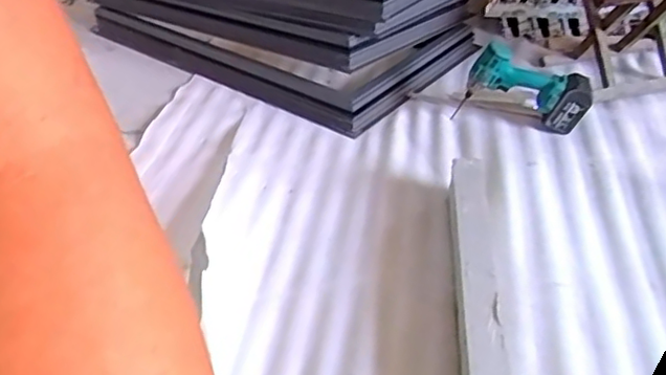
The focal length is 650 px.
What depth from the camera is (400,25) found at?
4.993 feet

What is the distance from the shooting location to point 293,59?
1638mm

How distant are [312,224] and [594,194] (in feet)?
1.874

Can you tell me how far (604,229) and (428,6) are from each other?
782 mm

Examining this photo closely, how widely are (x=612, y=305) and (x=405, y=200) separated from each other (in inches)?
16.51

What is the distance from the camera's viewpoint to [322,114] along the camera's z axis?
1.572 meters

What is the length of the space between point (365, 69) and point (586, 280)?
0.697 meters

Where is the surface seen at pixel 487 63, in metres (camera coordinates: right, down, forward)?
(0.343, -0.275, 1.435)

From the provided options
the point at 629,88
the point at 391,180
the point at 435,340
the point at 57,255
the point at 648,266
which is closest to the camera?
the point at 57,255

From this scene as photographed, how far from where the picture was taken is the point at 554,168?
4.523 ft

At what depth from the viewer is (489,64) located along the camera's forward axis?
4.702ft

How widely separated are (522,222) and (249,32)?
0.879 m

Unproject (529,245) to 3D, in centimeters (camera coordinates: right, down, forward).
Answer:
(36.4, 10.8, 120.0)

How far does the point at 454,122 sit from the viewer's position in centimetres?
154.6

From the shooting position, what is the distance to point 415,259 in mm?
1180

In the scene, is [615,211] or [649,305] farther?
[615,211]

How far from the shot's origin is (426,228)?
123.0cm

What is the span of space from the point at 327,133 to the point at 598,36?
2.487ft

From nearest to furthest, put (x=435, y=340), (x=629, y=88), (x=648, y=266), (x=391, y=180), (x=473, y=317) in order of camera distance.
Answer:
(x=473, y=317)
(x=435, y=340)
(x=648, y=266)
(x=391, y=180)
(x=629, y=88)

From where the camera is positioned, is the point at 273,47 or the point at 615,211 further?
the point at 273,47

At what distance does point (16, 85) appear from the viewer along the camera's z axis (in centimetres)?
14.2

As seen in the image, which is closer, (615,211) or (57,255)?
(57,255)

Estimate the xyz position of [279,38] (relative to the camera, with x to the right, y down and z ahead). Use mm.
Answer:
(-138, -382, 1656)
